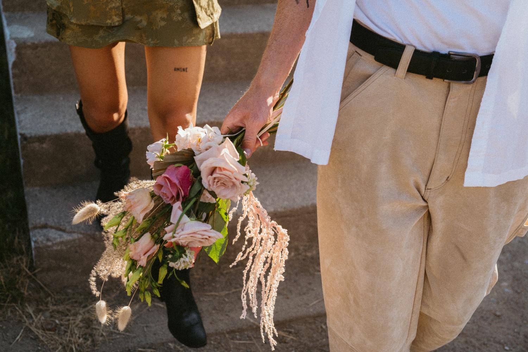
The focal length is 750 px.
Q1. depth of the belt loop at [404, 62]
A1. 1.24 meters

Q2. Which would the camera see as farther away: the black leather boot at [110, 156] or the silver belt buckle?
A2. the black leather boot

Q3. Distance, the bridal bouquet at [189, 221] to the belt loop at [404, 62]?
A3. 0.45 meters

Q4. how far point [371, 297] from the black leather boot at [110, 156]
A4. 0.89 meters

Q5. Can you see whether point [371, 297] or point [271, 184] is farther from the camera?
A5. point [271, 184]

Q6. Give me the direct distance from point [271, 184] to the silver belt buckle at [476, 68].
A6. 1.08 meters

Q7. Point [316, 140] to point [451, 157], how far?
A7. 0.23 meters

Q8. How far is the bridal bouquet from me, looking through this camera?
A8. 1.27 meters

